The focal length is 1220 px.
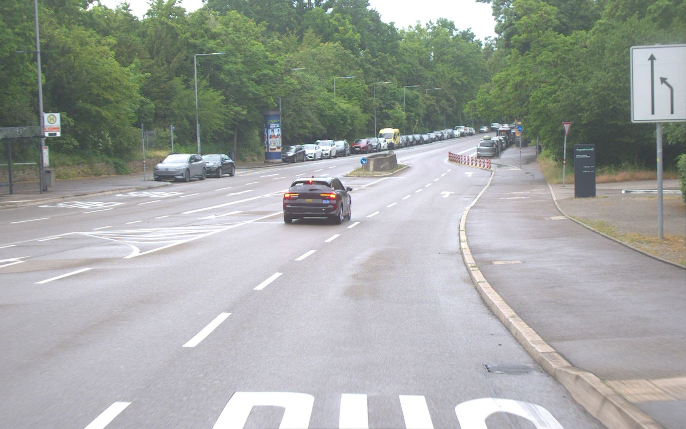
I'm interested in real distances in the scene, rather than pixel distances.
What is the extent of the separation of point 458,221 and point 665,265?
19358mm

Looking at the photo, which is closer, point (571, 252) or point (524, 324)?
point (524, 324)

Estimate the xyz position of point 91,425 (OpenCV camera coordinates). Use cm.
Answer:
(-159, 136, 781)

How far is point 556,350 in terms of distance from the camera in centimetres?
1149

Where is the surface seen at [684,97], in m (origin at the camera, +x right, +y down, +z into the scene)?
(7.24, -2.36, 25.81)

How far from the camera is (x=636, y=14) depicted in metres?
69.9

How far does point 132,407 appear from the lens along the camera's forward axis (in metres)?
8.67

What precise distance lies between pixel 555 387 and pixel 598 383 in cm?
98

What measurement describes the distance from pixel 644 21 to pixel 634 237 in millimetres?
38674

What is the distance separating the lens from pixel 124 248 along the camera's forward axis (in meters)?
26.7

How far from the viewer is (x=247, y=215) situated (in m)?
41.9

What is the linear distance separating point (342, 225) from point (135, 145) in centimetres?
4257

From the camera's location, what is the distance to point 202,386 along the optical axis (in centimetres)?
969

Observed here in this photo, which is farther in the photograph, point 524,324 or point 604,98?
point 604,98

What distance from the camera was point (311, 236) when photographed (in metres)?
32.1

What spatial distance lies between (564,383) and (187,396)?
3.07 meters

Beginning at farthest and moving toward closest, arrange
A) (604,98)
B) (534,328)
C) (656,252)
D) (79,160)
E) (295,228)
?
(79,160) > (604,98) > (295,228) > (656,252) > (534,328)

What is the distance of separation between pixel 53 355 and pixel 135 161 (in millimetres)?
66170

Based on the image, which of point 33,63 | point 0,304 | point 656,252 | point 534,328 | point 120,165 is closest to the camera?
point 534,328

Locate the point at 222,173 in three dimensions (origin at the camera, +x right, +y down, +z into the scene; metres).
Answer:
(-7.14, -2.22, 73.93)

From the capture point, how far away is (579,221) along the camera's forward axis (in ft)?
119

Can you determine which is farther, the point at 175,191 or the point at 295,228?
the point at 175,191

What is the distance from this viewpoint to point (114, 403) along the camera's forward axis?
8.67 m
